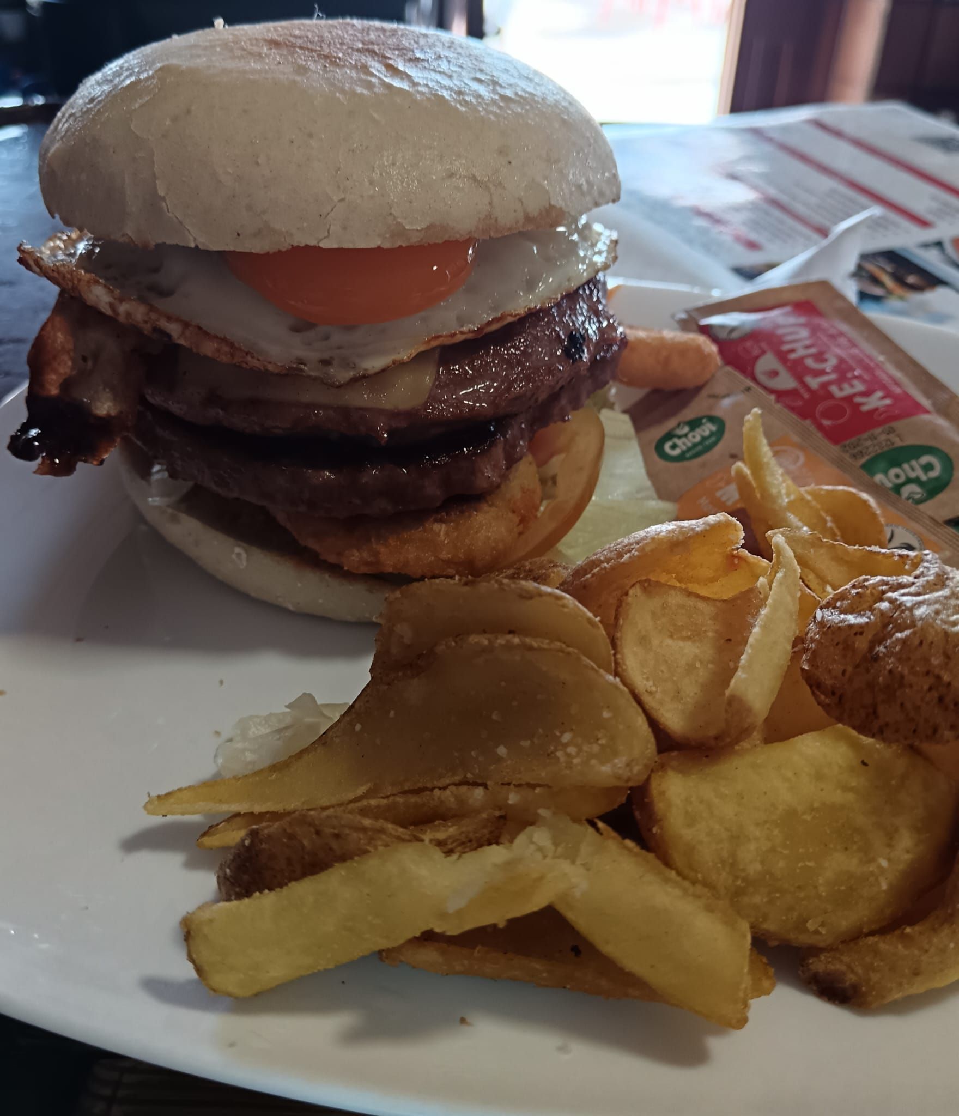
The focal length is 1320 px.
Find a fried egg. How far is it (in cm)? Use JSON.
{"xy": [302, 344], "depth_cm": 23.4}
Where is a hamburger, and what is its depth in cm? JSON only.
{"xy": [327, 306], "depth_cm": 23.3}
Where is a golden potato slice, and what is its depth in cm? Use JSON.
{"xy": [454, 733], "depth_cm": 18.9}
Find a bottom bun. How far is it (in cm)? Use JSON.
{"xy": [253, 549], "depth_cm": 25.8}
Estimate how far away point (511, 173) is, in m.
0.230
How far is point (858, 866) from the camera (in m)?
0.184
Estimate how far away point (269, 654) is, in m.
0.256
